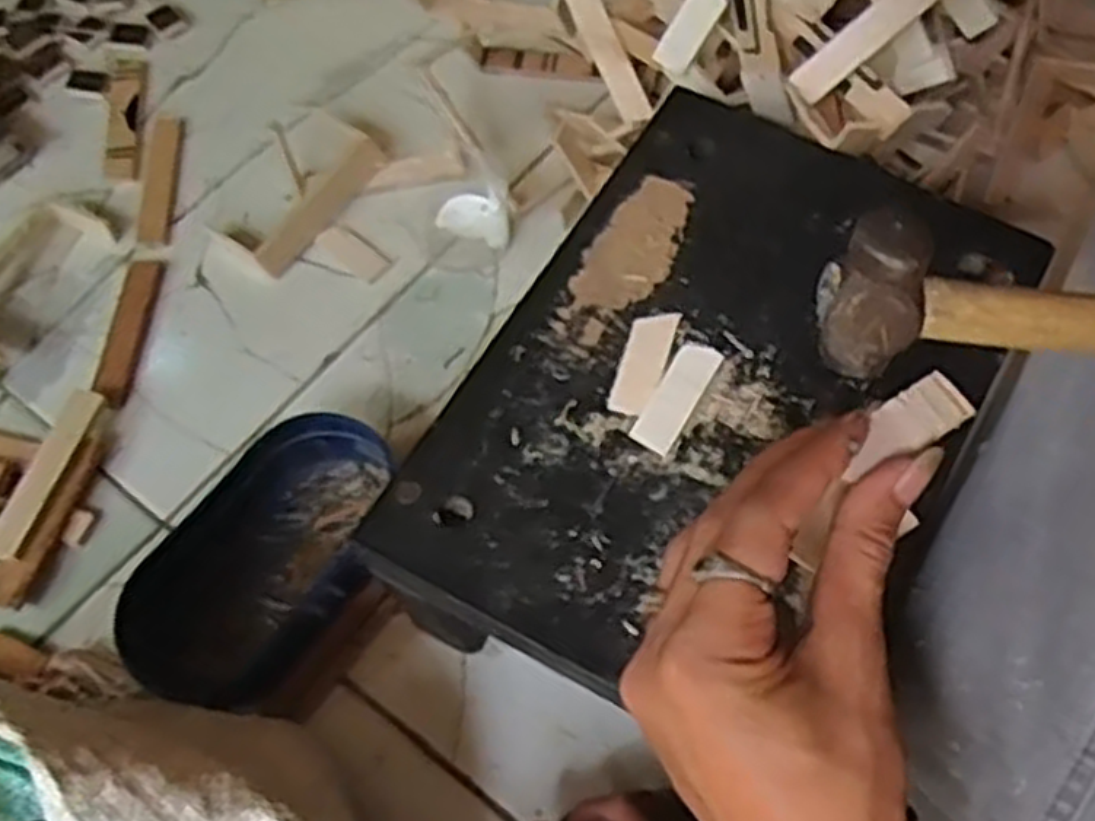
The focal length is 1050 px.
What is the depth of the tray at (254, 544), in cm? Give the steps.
Edges: (377, 432), (153, 695)
True size ≈ 17.6 cm
Size in the image = √((377 − 153)² + (695 − 432)²) = 345 px
Distance from the camera = focal length × true size / size in the image = 1050 × 17.6 / 345 = 53.6 cm
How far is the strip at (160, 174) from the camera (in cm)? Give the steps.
Edges: (167, 117), (149, 249)
True size ≈ 8.5 cm
Size in the image = √((167 − 149)² + (249 − 117)²) = 133 px
Distance from the camera = focal length × true size / size in the image = 1050 × 8.5 / 133 = 67.1 cm
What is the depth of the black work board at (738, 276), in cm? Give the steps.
Edges: (879, 165), (526, 654)
True size ≈ 26.6 cm
Size in the image = √((879 − 526)² + (654 − 165)²) = 603 px
Distance from the camera = focal length × true size / size in the image = 1050 × 26.6 / 603 = 46.3 cm
